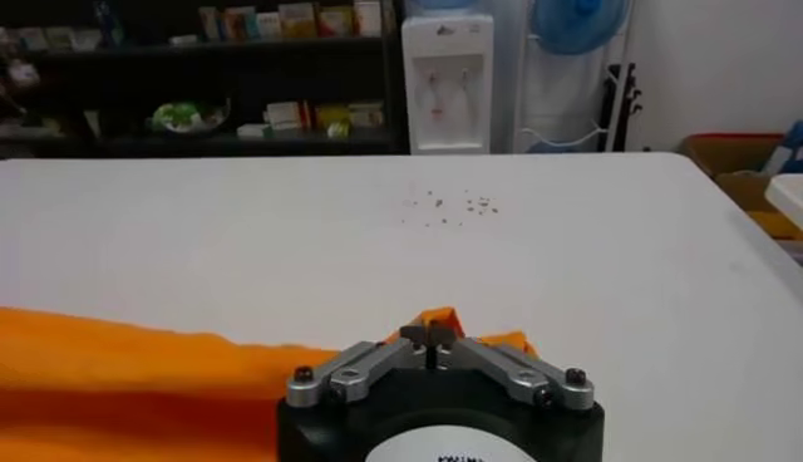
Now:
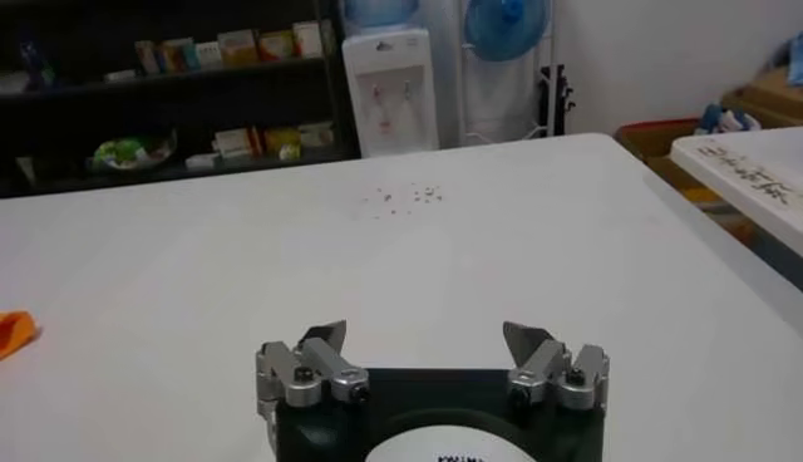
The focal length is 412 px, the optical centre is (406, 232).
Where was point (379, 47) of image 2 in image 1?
[440, 31]
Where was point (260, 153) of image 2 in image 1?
[309, 128]
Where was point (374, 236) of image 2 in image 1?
[419, 246]
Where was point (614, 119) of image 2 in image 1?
[682, 127]
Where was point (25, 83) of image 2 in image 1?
[97, 41]
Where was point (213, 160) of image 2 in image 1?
[263, 130]
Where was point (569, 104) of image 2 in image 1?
[635, 107]
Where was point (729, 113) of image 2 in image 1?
out of view
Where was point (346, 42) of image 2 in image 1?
[407, 22]
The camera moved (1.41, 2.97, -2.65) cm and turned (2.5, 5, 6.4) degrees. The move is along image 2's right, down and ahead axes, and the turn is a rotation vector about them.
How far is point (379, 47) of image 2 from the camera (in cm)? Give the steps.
Same point in image 1: (440, 31)
Lens distortion: small
Without the rotation = (440, 31) rotated by (-2.5, -5, -6.4) degrees = (383, 52)
Disparity in y = 52 - 47 = 5 px, too small to triangulate
Estimated depth ≈ 137.9 cm
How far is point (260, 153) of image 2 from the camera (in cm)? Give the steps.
Same point in image 1: (309, 128)
Lens distortion: small
Without the rotation = (309, 128) rotated by (-2.5, -5, -6.4) degrees = (261, 158)
Disparity in y = 158 - 153 = 5 px, too small to triangulate
Estimated depth ≈ 183.7 cm
